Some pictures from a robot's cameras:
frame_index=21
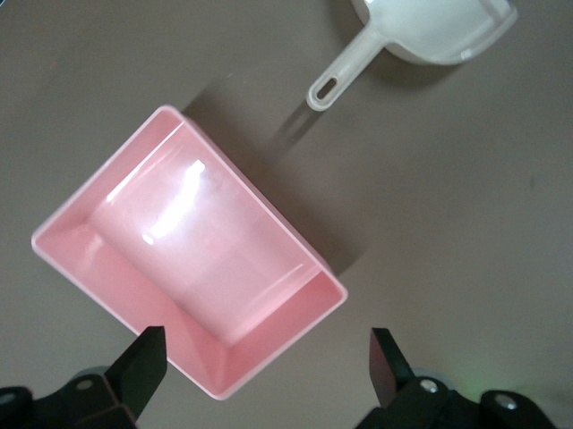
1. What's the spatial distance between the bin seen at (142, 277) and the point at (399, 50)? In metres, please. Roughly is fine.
0.49
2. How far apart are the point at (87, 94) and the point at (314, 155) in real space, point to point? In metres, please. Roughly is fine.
0.32
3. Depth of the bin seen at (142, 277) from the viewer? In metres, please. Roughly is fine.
0.53
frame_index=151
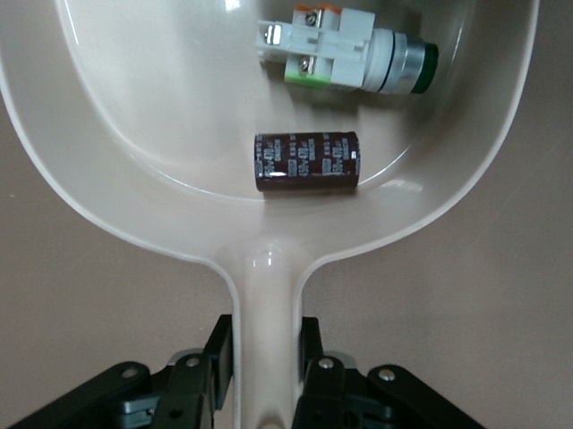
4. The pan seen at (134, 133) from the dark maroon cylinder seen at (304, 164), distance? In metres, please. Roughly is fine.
0.09
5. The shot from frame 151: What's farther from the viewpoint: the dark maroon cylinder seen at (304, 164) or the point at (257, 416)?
dark maroon cylinder seen at (304, 164)
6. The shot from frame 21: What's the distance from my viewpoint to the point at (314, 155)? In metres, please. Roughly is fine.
0.50
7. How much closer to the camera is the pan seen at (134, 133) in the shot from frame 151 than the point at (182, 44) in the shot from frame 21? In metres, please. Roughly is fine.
0.28
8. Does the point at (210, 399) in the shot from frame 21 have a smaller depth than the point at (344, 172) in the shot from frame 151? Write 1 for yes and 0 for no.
0
